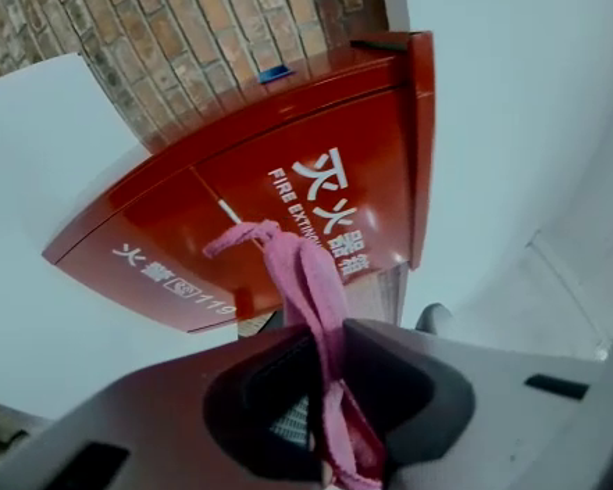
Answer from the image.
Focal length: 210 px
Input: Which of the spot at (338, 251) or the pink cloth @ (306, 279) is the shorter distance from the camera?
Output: The pink cloth @ (306, 279)
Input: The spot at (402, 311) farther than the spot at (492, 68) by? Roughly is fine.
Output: Approx. 142 cm
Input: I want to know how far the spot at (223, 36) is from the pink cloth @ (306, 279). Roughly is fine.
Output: Approx. 54 cm
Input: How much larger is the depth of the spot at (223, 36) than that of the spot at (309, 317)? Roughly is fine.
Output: Approx. 21 cm
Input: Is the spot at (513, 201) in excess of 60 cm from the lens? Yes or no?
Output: Yes
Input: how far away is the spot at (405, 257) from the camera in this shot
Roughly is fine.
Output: Approx. 33 cm
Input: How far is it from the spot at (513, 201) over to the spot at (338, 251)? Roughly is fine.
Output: Approx. 115 cm
